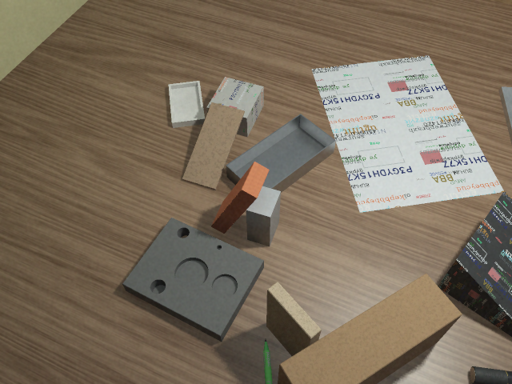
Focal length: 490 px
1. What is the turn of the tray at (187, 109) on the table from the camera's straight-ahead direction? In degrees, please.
9°
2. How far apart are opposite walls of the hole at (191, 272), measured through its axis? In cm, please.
4 centimetres
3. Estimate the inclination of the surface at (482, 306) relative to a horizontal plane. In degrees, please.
90°
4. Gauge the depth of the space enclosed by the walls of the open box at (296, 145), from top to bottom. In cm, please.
3 centimetres
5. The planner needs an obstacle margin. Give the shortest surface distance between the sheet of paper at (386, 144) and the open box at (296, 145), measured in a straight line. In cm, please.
1 centimetre
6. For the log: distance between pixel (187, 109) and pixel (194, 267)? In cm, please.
29 centimetres
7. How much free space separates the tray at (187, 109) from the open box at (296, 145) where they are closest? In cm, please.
10 centimetres
